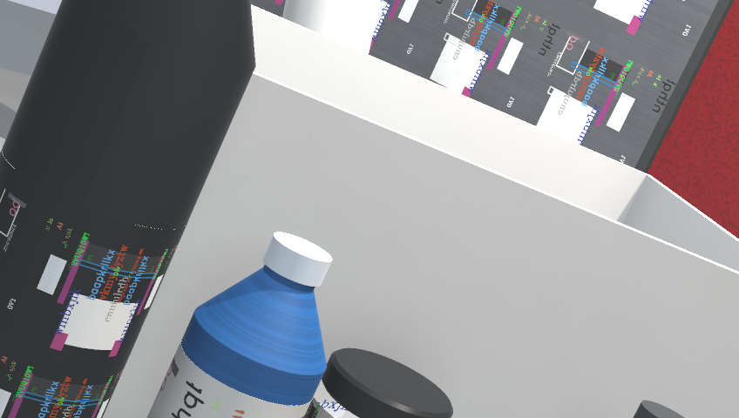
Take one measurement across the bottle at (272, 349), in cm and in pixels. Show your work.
Actual span ~ 6.6 cm
Edge pixels: (193, 314), (324, 372)
Apparent span = sqrt((324 - 193)**2 + (372 - 314)**2) = 143 px
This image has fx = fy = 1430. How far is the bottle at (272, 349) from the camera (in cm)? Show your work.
Distance = focal length * actual span / apparent span = 1430 * 6.6 / 143 = 66.0 cm
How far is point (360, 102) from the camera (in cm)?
101.4
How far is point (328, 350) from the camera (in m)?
0.746
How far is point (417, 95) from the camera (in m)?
1.020
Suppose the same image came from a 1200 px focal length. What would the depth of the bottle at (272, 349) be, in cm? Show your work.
Distance = focal length * actual span / apparent span = 1200 * 6.6 / 143 = 55.4 cm
